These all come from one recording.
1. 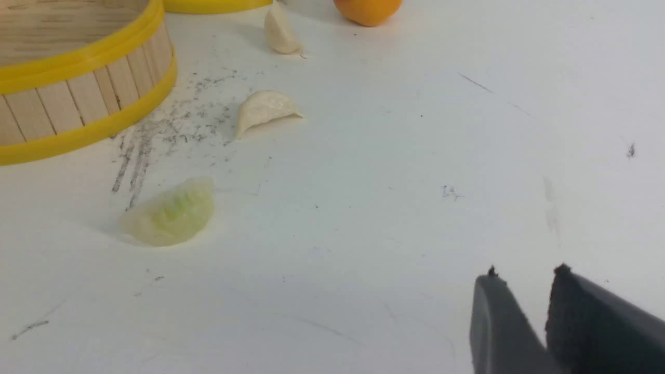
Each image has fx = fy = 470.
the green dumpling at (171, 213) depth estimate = 10.5 inches
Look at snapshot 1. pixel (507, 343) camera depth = 3.3 inches
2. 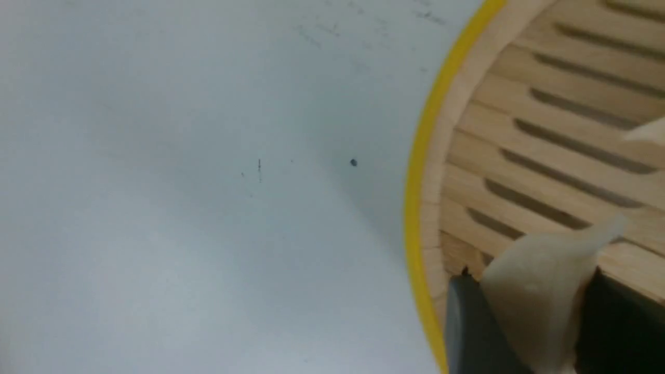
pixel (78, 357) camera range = 13.1 inches
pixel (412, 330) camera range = 9.0 inches
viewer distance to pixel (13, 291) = 14.7 inches
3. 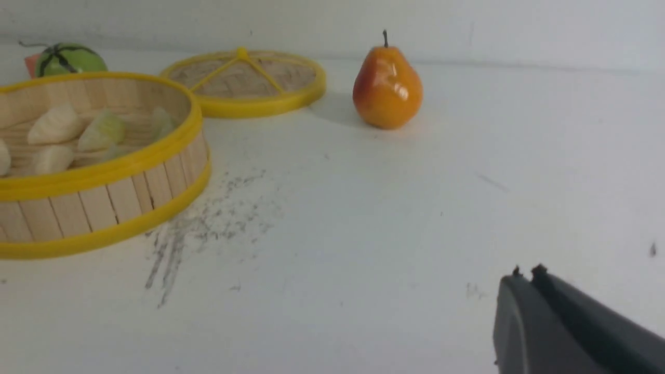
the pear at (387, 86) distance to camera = 19.1 inches
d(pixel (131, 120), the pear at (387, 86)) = 10.5 inches
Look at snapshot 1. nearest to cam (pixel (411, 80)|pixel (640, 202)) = Pixel (640, 202)
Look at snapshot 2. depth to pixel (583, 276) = 4.8 inches
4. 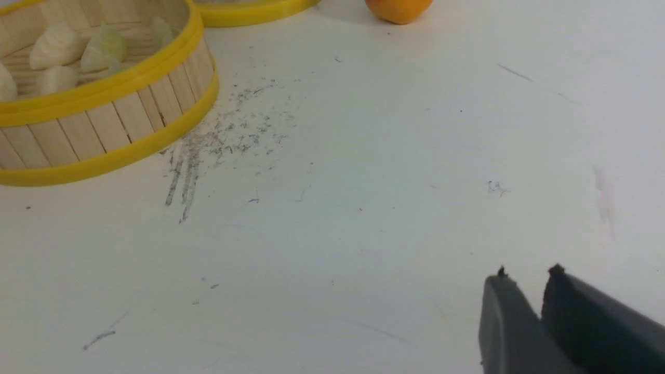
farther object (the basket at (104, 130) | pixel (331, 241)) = The basket at (104, 130)
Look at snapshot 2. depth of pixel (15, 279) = 14.8 inches
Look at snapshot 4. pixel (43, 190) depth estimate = 13.5 inches
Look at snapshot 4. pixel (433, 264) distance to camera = 10.5 inches
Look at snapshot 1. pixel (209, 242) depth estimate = 10.9 inches
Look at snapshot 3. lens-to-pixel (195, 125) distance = 16.0 inches
